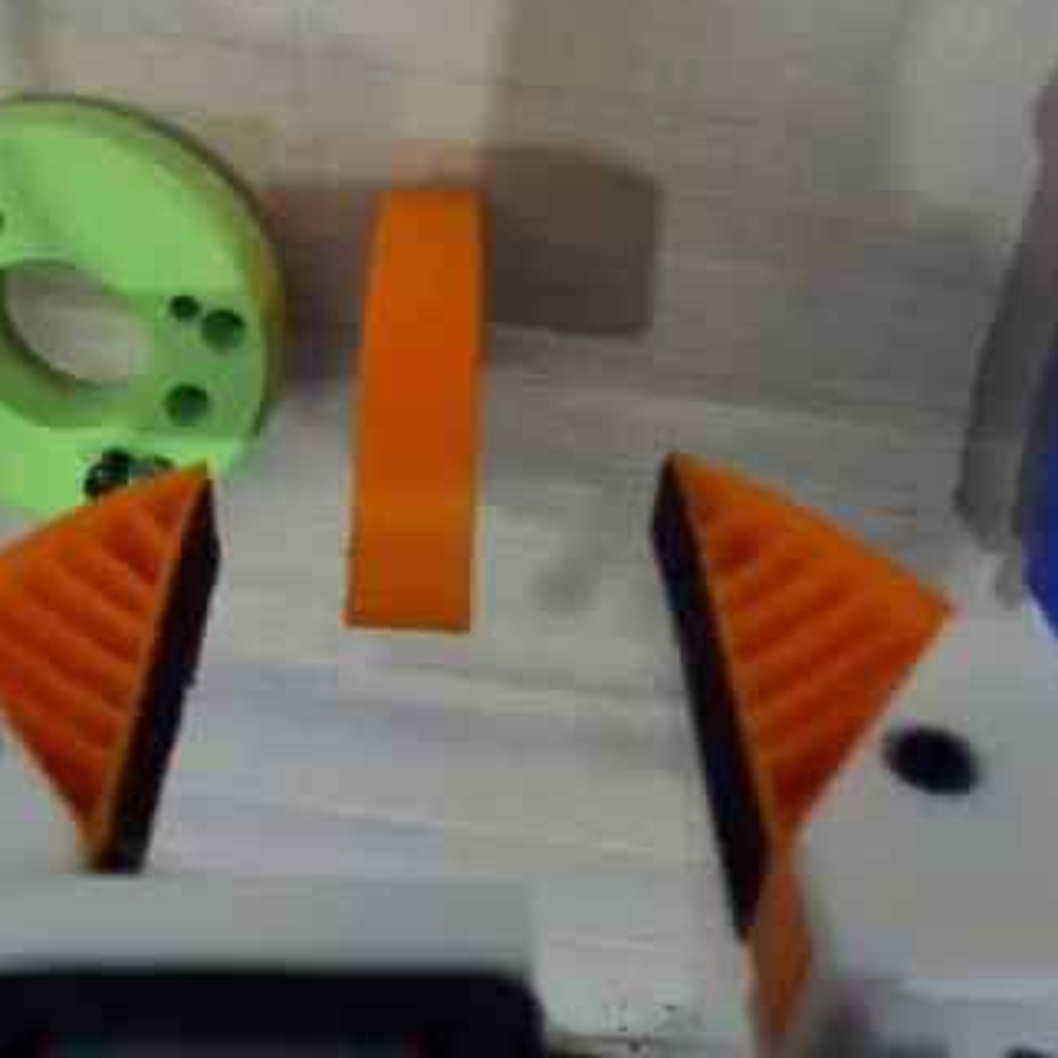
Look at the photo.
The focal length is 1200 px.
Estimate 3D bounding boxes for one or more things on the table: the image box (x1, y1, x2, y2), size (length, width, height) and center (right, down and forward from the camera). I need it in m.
- orange plastic block: [345, 191, 483, 631]; [0.041, 0.019, 0.089]; [-0.018, -0.028, 0.208] m

